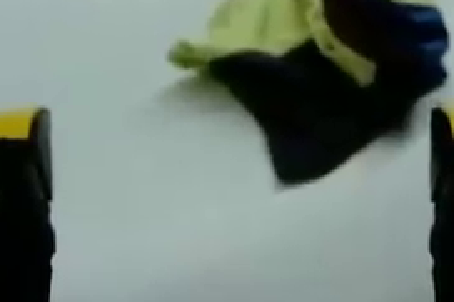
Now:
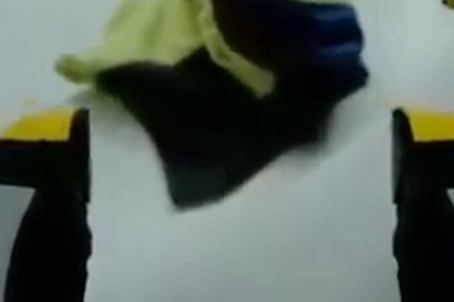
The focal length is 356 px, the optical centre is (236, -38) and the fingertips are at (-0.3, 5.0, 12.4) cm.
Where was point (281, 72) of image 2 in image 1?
[380, 64]
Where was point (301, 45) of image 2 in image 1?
[397, 42]
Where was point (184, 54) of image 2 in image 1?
[292, 46]
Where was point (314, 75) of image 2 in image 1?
[404, 71]
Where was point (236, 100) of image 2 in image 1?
[340, 88]
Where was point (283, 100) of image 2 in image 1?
[379, 90]
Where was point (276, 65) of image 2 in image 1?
[376, 58]
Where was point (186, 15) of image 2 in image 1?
[294, 12]
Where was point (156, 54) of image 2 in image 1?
[265, 45]
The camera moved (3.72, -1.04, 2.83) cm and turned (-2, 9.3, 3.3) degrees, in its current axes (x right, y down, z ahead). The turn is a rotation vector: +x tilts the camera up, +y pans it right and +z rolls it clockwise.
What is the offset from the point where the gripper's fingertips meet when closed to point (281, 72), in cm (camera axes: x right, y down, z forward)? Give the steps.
In image 1: (380, 64)
Lens distortion: too large to triangulate
Estimated depth ≈ 20.7 cm
Right of the camera ≈ 2.7 cm
Down from the camera ≈ 6.6 cm
Offset = (right, down, depth) − fingertips = (2.7, 6.6, 20.7) − (-0.3, 5.0, 12.4) = (3.0, 1.6, 8.3) cm
If I closed now, would that point be between the fingertips? no
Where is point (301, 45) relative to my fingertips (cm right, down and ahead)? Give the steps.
In image 1: (397, 42)
Lens distortion: too large to triangulate
Estimated depth ≈ 20.7 cm
Right of the camera ≈ 3.9 cm
Down from the camera ≈ 5.0 cm
Offset = (right, down, depth) − fingertips = (3.9, 5.0, 20.7) − (-0.3, 5.0, 12.4) = (4.2, 0.0, 8.3) cm
If I closed now, would that point be between the fingertips? no
